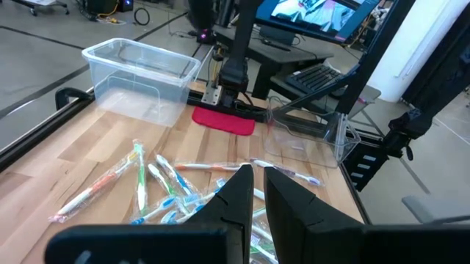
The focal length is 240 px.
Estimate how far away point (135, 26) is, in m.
4.035
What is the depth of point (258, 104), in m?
0.884
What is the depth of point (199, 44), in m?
3.972
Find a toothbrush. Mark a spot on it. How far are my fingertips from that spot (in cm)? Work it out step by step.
Where the fingertips would meet: at (259, 175), depth ≈ 11.0 cm
Toothbrush: at (113, 175), depth ≈ 45.6 cm
Forward = object depth - fingertip depth = 45.6 - 11.0 = 34.6 cm
Right of the fingertips ≈ -24.8 cm
Down from the fingertips ≈ 6.1 cm
Total distance = √(forward² + right² + down²) = √(34.6² + (-24.8)² + 6.1²) = 43.0 cm
